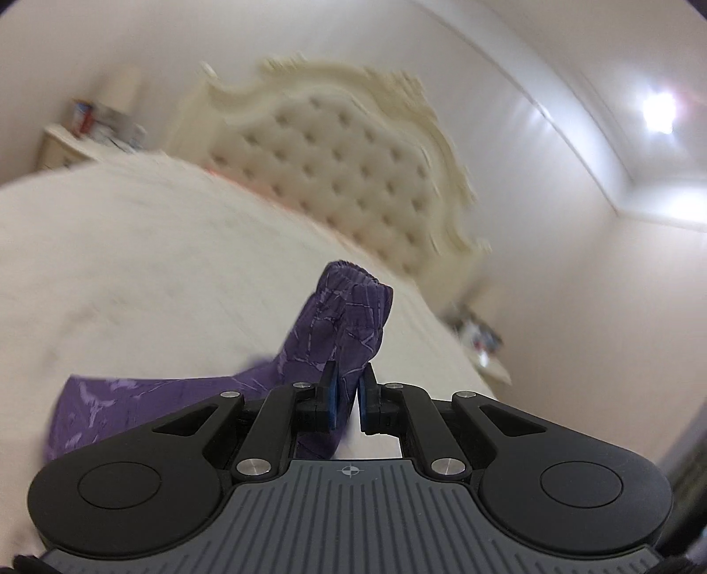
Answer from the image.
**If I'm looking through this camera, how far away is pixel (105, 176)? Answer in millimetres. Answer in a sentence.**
The z-distance from the camera to pixel (105, 176) is 585 millimetres.

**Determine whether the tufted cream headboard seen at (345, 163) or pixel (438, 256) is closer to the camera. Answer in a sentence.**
Weighing the tufted cream headboard seen at (345, 163) against pixel (438, 256) for camera distance, the nearer is the tufted cream headboard seen at (345, 163).

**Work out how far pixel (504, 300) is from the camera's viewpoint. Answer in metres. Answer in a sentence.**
The camera is separated from pixel (504, 300) by 1.868 metres.

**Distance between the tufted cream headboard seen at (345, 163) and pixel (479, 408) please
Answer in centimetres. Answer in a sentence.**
The 3D distance between the tufted cream headboard seen at (345, 163) and pixel (479, 408) comes to 148.8 centimetres.

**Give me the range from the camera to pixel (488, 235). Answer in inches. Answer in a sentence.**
The camera is separated from pixel (488, 235) by 67.1 inches.

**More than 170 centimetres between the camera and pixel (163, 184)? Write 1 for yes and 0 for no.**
0

